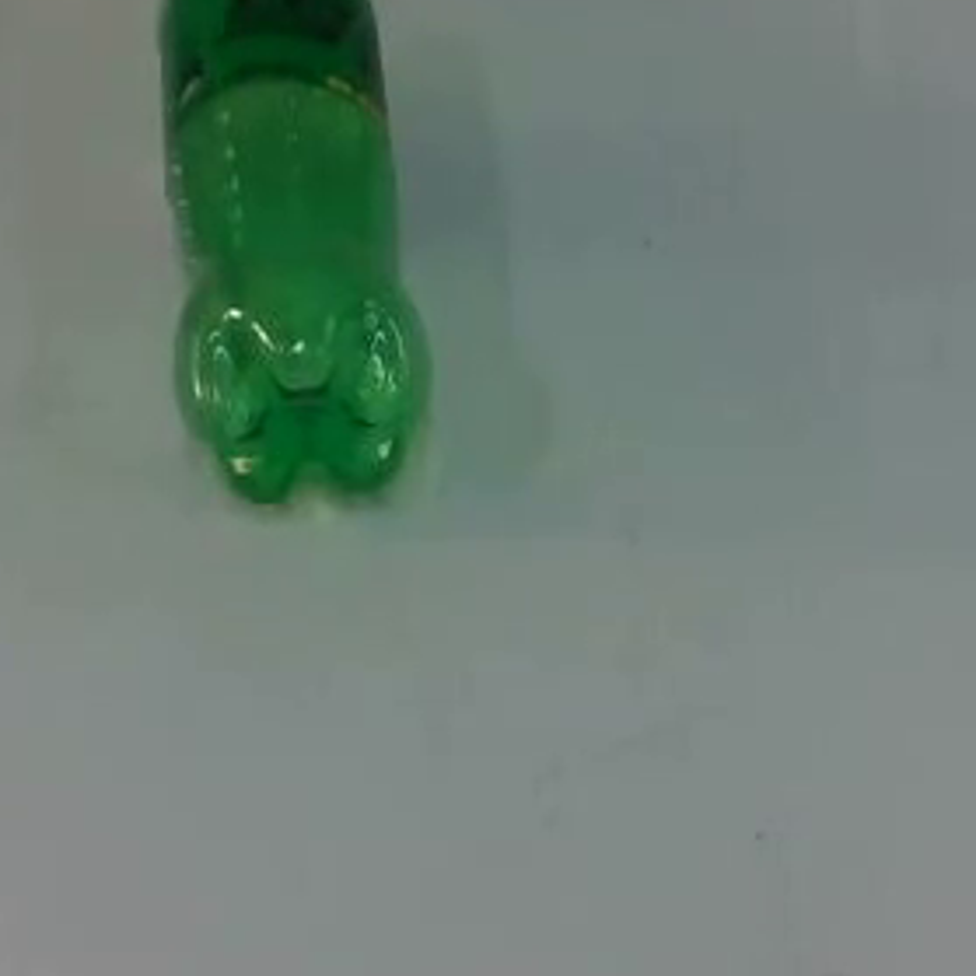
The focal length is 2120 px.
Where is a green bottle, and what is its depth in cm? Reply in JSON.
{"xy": [299, 330], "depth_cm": 49.9}
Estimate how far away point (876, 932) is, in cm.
44.2
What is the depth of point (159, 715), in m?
0.485
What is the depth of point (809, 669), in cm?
48.7
